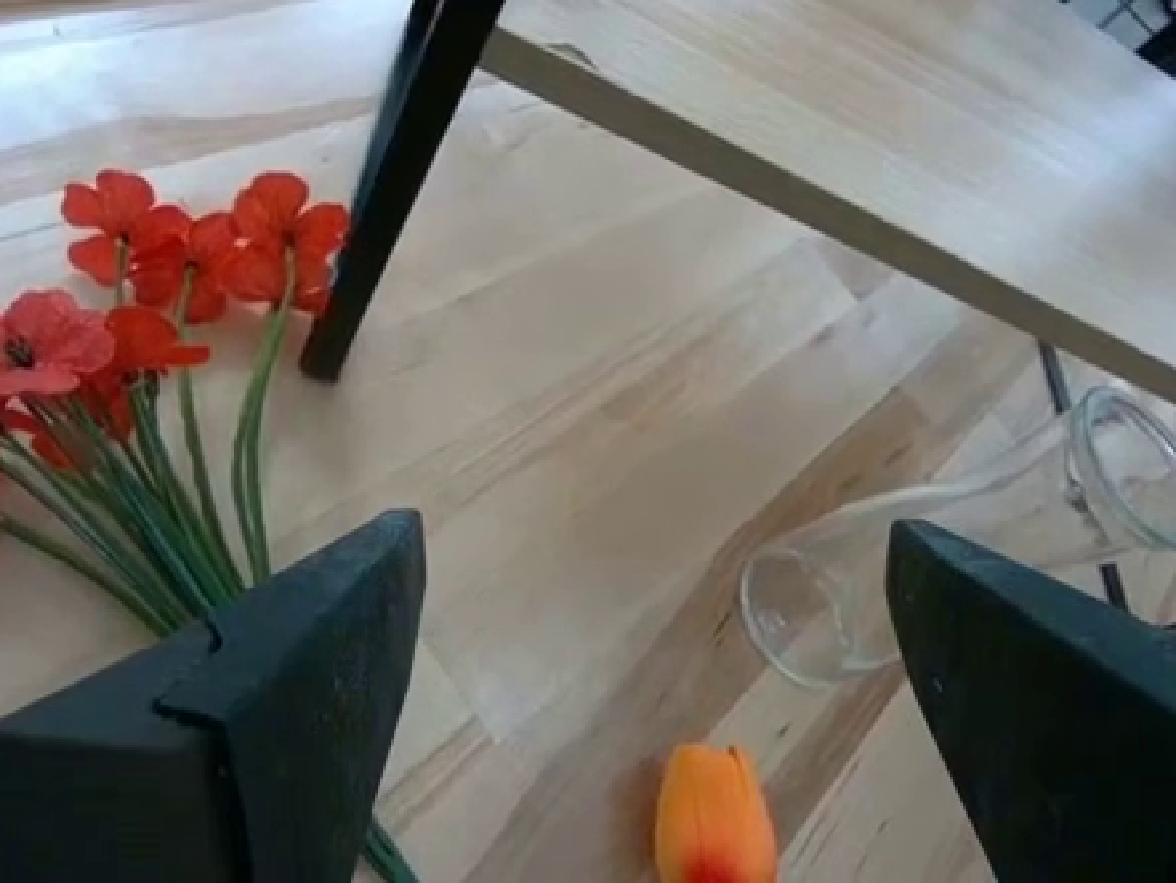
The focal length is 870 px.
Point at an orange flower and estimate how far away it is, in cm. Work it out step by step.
Position in the image: (115, 208)
Endpoints: (66, 252), (153, 189)
Span in pixels = √((153 − 66)² + (252 − 189)²) = 107 px
True span ≈ 3.4 cm
Depth = focal length × true span / span in pixels = 870 × 3.4 / 107 = 27.6 cm
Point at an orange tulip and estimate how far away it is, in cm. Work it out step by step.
Position in the image: (711, 812)
Endpoints: (658, 813), (767, 813)
Span in pixels = 767 − 658 = 109 px
True span ≈ 3.2 cm
Depth = focal length × true span / span in pixels = 870 × 3.2 / 109 = 25.5 cm
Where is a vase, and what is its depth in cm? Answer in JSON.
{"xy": [1092, 493], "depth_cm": 23.4}
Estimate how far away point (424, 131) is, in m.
0.198
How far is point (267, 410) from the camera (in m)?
0.276
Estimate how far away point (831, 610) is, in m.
0.344
